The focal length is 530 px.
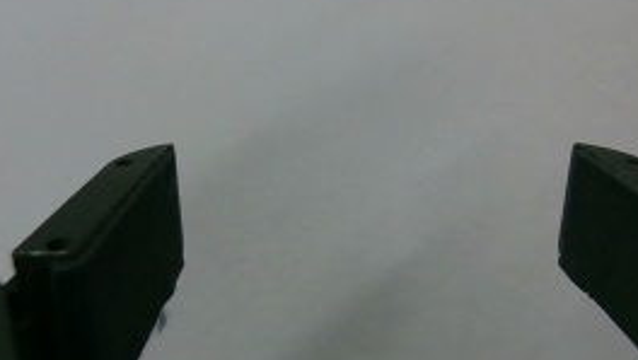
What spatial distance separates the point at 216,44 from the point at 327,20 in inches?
1.80

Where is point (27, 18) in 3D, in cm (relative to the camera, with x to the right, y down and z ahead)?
(-13.2, -7.3, 23.5)

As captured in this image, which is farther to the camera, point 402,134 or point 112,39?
point 112,39

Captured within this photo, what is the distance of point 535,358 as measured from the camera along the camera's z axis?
0.138 m

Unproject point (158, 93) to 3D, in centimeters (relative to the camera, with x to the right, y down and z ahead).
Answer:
(-6.2, -3.4, 20.1)

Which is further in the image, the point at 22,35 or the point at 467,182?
the point at 22,35

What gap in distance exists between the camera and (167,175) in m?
0.093

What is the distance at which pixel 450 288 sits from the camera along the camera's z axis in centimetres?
15.0

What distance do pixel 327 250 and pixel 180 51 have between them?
105 millimetres

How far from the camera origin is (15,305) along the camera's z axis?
0.069 meters

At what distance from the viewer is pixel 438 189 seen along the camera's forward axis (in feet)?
0.541

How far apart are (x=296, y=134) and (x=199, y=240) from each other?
4.8 cm

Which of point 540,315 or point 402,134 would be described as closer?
point 540,315

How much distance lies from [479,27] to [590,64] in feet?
0.135

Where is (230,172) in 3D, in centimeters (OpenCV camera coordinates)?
(-3.0, -0.3, 17.9)

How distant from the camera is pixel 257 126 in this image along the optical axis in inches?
7.36

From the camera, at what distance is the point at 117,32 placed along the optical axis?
22.1 cm

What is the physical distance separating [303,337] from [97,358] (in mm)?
86

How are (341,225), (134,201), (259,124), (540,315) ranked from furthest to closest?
(259,124) → (341,225) → (540,315) → (134,201)

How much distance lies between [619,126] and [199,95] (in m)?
0.147

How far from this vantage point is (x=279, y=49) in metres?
0.203

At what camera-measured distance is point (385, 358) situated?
14.4cm

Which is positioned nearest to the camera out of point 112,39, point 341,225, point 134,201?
point 134,201
